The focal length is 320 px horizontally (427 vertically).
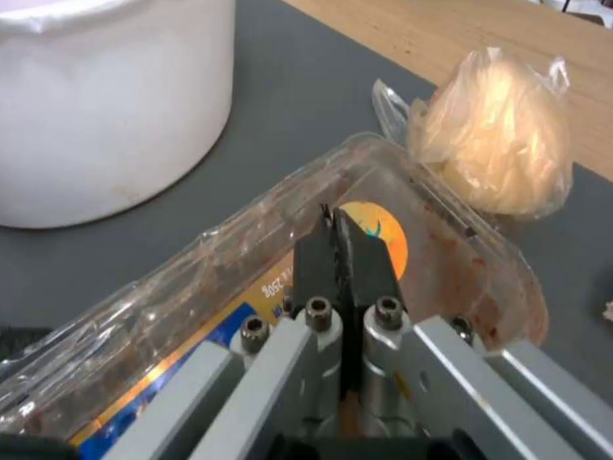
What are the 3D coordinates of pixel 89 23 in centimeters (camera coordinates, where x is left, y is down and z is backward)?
(8.6, -6.1, -12.5)

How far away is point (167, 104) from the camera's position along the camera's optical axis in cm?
17.2

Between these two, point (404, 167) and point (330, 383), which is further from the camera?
point (404, 167)

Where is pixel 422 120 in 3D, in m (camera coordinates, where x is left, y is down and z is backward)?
(-0.069, -0.049, -0.189)

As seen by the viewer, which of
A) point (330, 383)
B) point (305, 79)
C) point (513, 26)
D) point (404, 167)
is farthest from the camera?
point (513, 26)

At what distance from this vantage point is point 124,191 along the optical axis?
0.182 meters

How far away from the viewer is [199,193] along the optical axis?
20.3 cm

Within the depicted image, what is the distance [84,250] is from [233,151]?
0.101 m

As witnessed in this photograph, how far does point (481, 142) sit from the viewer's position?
6.61 inches

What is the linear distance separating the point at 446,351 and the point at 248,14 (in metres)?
0.355

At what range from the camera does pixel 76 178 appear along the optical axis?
16.2 centimetres

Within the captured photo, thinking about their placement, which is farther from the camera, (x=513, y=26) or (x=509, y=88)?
(x=513, y=26)

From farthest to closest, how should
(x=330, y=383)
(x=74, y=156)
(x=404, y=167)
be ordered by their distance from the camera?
(x=404, y=167) → (x=74, y=156) → (x=330, y=383)

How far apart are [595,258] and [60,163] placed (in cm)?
28.8

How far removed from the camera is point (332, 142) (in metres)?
0.234

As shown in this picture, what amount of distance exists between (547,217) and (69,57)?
0.257m

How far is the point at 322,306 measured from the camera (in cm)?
9.5

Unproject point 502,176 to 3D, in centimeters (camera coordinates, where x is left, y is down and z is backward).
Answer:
(-10.4, -2.1, -16.8)

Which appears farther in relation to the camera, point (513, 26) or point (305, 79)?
point (513, 26)

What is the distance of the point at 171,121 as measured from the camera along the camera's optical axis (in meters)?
0.179

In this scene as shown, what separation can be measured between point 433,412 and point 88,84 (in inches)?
6.35

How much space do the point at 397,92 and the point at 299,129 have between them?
9.4 cm

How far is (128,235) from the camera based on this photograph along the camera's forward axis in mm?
185
